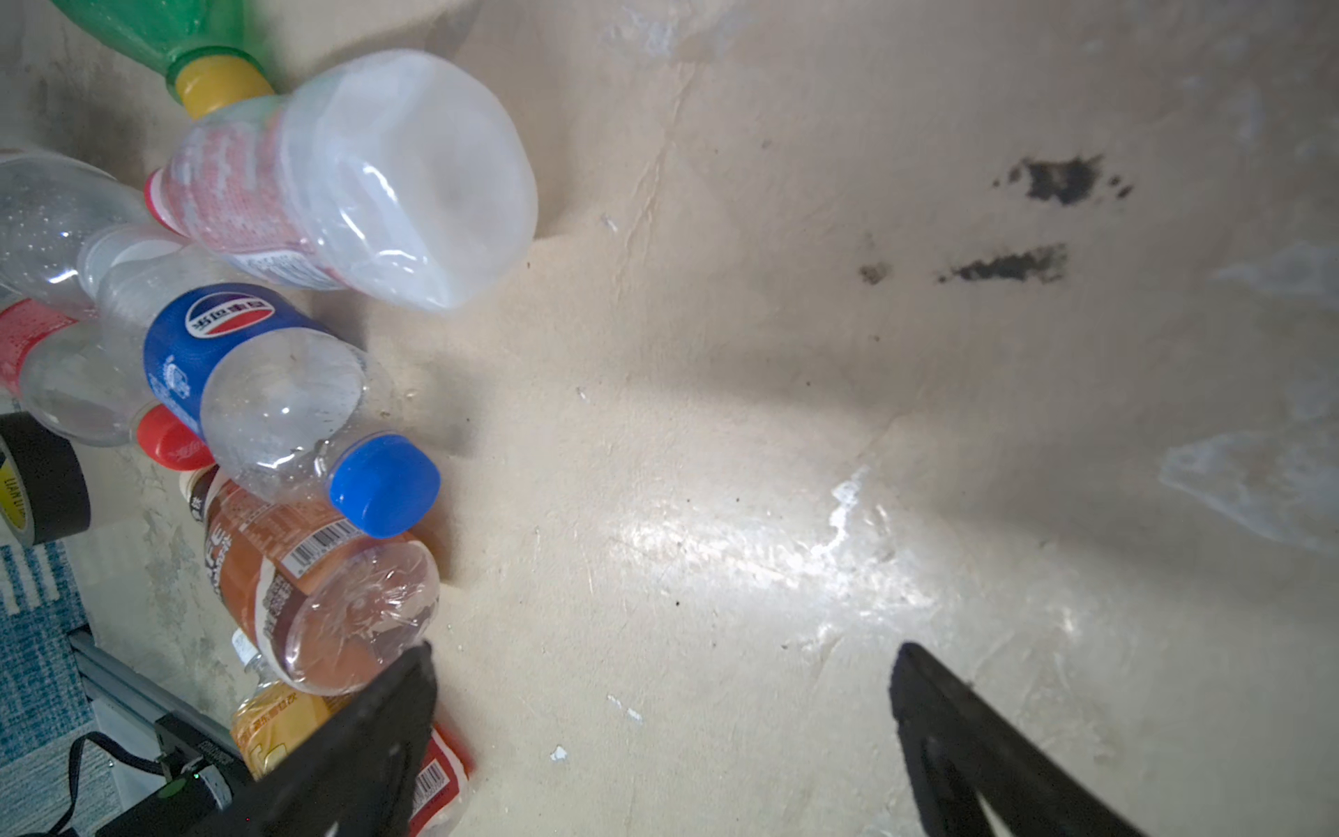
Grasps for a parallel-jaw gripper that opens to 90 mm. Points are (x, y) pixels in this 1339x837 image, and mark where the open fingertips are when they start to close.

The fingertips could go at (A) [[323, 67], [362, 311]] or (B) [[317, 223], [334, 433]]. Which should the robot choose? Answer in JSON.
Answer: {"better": "A", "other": "finger_hits_object"}

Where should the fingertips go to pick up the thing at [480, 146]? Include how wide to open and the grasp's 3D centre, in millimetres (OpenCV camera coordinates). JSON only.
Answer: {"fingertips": [[331, 56], [356, 322]], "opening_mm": 72, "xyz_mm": [-99, -63, 147]}

